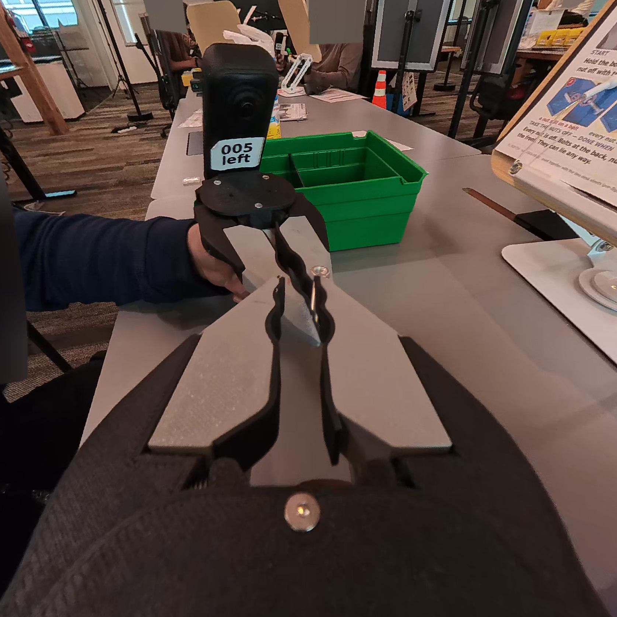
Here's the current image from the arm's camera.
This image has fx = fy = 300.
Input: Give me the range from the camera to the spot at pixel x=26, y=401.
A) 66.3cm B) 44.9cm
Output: B
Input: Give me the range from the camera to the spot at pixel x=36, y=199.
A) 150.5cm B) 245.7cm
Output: B
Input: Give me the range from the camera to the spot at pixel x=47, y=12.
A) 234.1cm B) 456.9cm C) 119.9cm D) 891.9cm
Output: B
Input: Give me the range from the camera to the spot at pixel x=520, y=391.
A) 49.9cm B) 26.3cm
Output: B
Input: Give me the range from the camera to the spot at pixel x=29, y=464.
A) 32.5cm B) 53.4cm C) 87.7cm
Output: A
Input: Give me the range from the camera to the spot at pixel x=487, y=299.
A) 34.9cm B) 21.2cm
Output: A
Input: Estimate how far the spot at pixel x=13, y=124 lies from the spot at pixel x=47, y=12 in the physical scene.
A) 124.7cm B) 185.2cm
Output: B
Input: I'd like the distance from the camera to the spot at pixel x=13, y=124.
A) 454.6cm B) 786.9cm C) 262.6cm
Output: A
